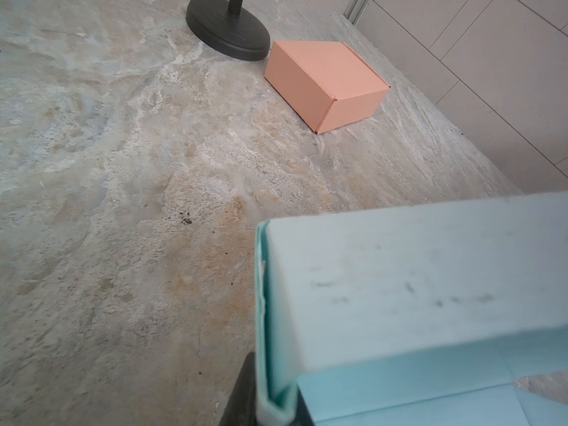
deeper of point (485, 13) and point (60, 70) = Point (485, 13)
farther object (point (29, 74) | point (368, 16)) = Point (368, 16)
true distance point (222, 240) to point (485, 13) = 68 cm
